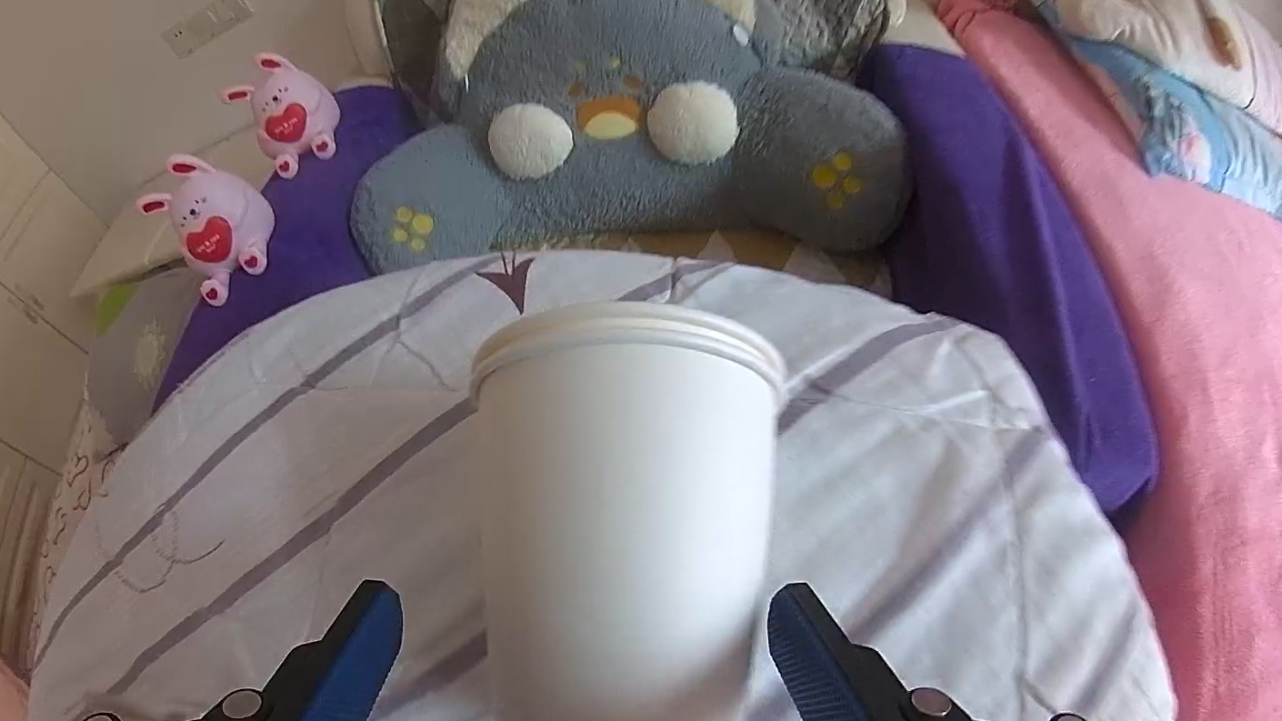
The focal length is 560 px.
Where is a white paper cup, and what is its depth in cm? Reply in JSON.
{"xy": [626, 549], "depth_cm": 9.8}
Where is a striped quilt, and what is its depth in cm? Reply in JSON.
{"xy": [910, 477], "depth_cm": 13.9}
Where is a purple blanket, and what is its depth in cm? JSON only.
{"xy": [1011, 231], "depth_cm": 32.2}
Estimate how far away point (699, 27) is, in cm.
46.1
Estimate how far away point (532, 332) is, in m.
0.105
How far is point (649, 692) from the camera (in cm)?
9.5
